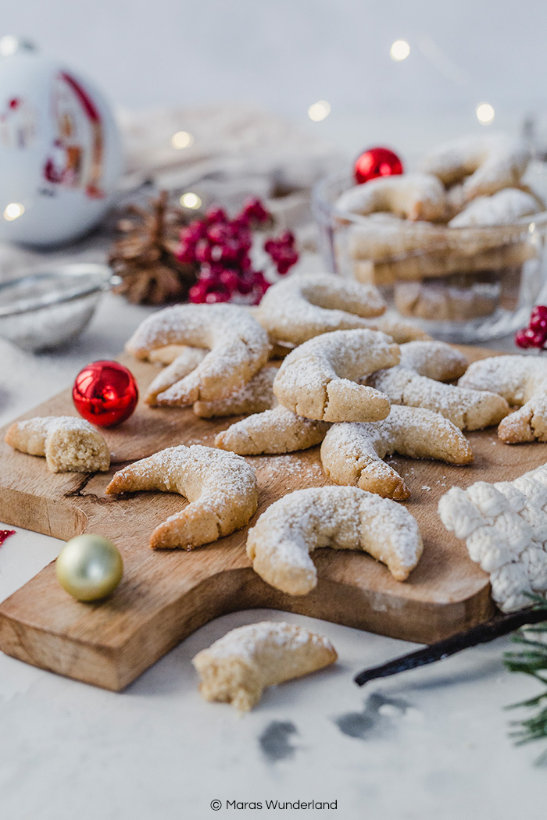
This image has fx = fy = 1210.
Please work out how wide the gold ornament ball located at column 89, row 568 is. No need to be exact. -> 22 mm
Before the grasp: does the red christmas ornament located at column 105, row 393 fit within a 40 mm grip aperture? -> yes
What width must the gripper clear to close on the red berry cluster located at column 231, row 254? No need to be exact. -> 51 mm
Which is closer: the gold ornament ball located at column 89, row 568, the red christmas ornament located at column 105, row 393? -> the gold ornament ball
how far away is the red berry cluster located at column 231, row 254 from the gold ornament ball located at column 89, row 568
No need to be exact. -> 269 mm
